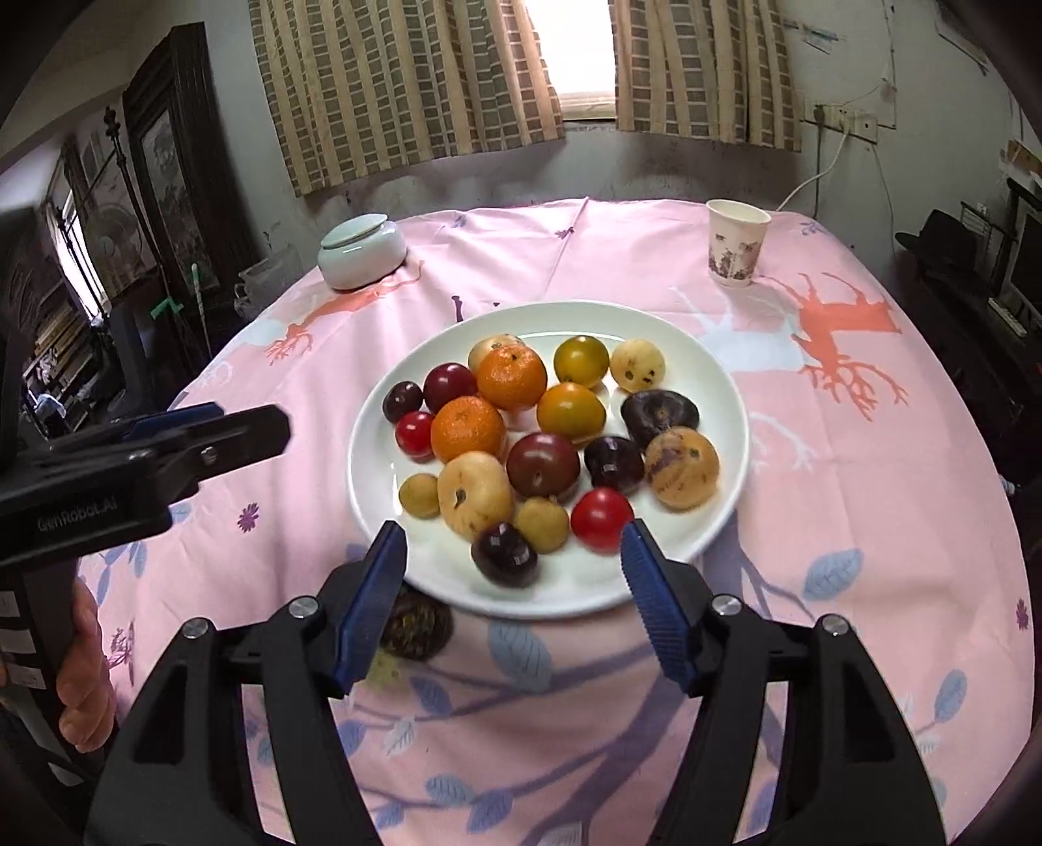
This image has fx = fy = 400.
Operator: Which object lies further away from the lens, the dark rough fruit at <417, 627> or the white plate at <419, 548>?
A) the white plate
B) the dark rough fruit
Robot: A
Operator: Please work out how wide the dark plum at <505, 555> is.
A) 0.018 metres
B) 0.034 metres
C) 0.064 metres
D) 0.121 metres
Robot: B
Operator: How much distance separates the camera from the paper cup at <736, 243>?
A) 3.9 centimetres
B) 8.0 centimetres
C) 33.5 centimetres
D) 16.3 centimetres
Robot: C
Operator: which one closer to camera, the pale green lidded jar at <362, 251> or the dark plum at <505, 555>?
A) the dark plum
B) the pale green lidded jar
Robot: A
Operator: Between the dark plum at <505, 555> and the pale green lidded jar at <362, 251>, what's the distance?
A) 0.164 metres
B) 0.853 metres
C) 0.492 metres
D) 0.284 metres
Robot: C
